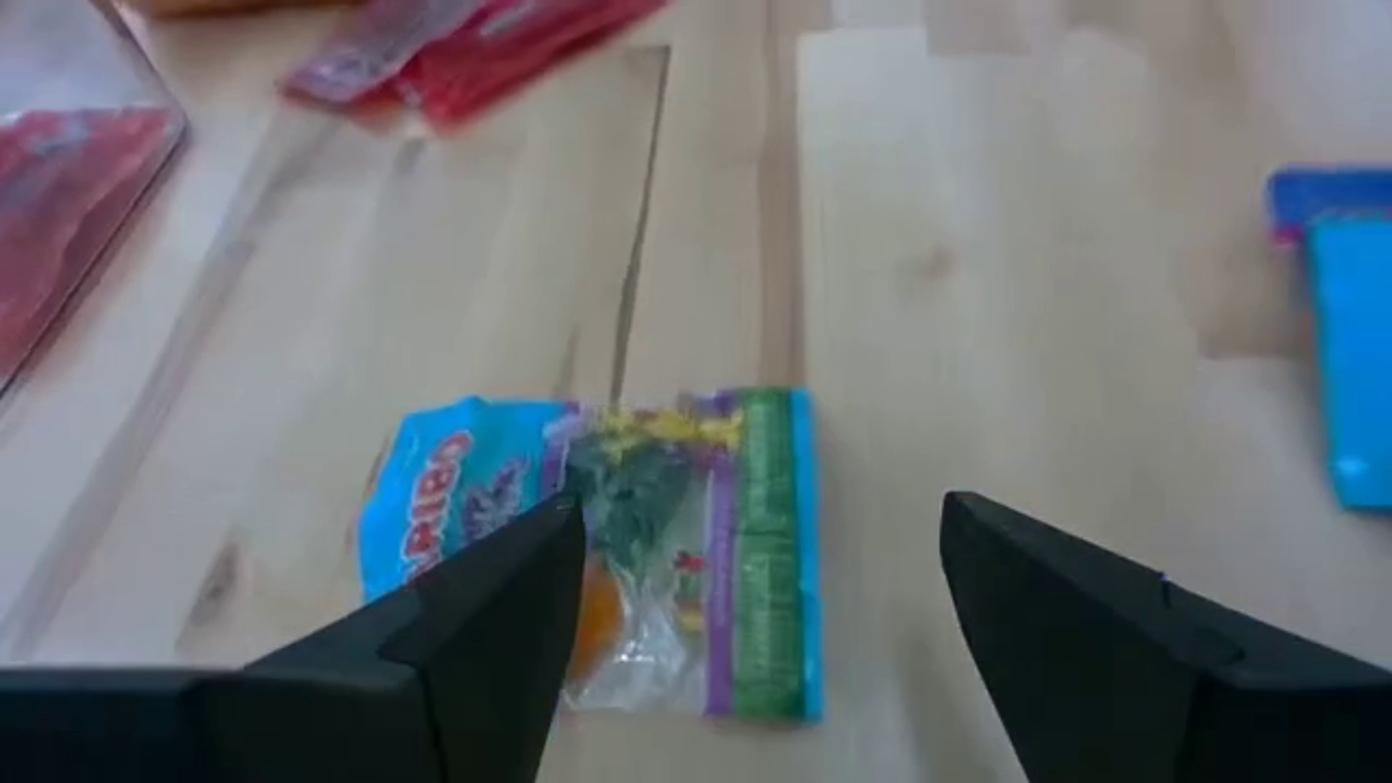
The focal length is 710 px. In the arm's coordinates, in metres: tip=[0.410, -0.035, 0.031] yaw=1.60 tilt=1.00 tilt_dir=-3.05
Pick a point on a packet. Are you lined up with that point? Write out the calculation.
Packet: at (653, 547)
Where the gripper would land, going straight down: (771, 587)
Gap right in the image: about -0.023 m
Gap up in the image: about 0.011 m
Image right, in the arm's axes = (cos(yaw), sin(yaw)) = (cos(1.60), sin(1.60)) = (-0.029, 1.000)
Image up, in the arm's axes = (-sin(yaw), cos(yaw)) = (-1.000, -0.029)
Move = gap right * image right + gap up * image up = -0.023 * (-0.029, 1.000) + 0.011 * (-1.000, -0.029) = (-0.010, -0.023) m
Target = tip + move = (0.410, -0.035) + (-0.010, -0.023) = (0.400, -0.058) m
Length of the move = sqrt((-0.010)^2 + (-0.023)^2) = 0.025 m
Lined up (within 0.02 m)? 0.025 >= 0.02, so no
